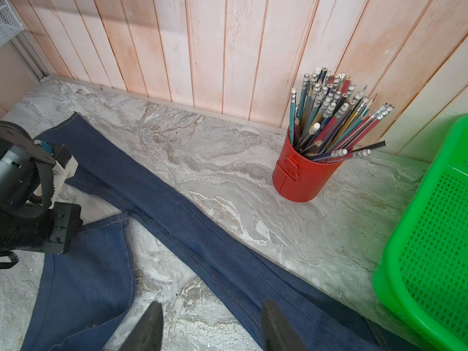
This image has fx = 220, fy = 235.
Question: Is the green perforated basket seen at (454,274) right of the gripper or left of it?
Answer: Right.

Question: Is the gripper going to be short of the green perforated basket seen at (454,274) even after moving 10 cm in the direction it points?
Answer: Yep.

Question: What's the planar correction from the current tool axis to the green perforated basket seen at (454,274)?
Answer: Right: 37.1 cm, then down: 17.1 cm.

